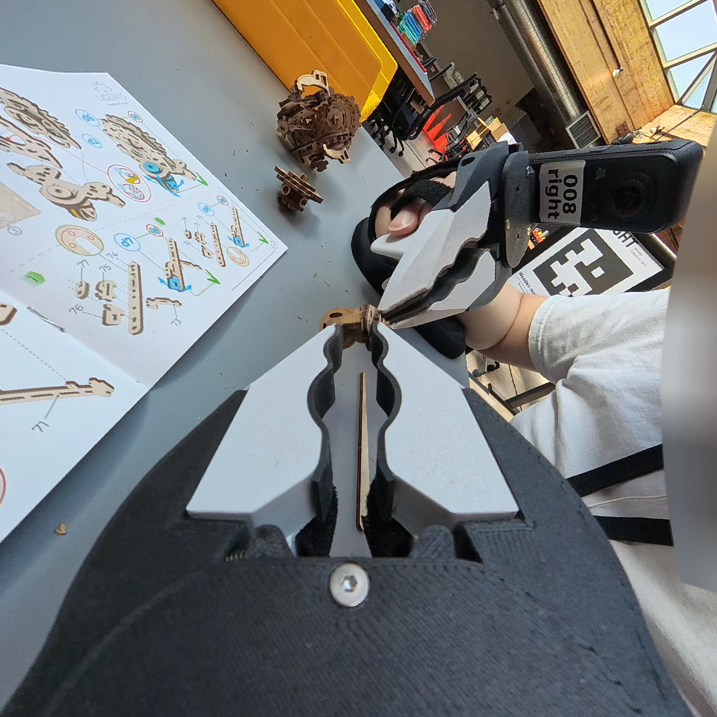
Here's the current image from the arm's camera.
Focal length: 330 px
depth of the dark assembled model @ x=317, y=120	337 mm
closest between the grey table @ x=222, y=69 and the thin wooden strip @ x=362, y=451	the thin wooden strip
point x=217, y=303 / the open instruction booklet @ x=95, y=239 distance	54 mm
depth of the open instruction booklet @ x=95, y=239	140 mm
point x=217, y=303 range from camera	171 mm
